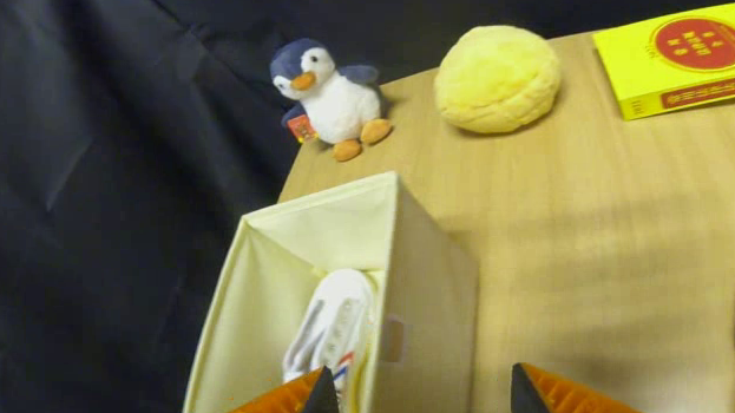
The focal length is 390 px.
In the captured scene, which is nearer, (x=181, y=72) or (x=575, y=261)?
(x=575, y=261)

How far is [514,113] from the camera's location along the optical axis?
42.1cm

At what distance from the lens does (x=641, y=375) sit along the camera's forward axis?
23.1 cm

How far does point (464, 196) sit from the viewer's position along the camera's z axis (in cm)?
45.6

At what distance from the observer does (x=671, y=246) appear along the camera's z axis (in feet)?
0.905

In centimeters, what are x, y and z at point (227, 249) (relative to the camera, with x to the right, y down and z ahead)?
(-39.6, 13.4, 103.2)

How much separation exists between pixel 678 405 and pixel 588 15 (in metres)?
0.671

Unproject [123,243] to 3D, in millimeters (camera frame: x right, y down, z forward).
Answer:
(-579, 93, 778)

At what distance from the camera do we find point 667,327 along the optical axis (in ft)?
0.789

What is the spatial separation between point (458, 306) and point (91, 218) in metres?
0.811

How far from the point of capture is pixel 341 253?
39.4cm

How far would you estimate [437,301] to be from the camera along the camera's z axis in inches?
11.20

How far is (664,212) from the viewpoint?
0.295 m

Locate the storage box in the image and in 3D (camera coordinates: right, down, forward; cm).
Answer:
(421, 307), at (3.7, 8.1, 26.2)

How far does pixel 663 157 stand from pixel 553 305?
22.1 centimetres

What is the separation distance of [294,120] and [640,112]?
1.670ft

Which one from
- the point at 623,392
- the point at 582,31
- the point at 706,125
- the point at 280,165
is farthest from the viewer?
the point at 280,165

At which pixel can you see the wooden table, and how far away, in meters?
(653, 227), 0.297 meters

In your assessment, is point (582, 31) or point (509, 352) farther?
point (582, 31)
